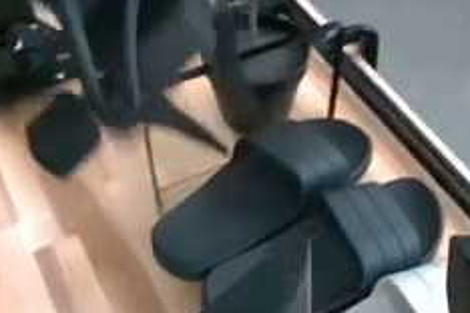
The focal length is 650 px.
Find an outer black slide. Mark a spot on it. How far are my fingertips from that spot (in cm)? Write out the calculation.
Where the fingertips would meet: pixel (387, 262), depth ≈ 10.9 cm
Outer black slide: pixel (306, 157), depth ≈ 61.4 cm
Ahead = object depth − fingertip depth = 61.4 − 10.9 = 50.5 cm
Right of the fingertips ≈ -2.7 cm
Down from the fingertips ≈ -1.3 cm
Distance = √(ahead² + right² + down²) = √(50.5² + (-2.7)² + (-1.3)²) = 50.6 cm
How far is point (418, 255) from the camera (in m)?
0.560
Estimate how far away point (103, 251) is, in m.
0.641
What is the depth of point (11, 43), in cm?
75.2
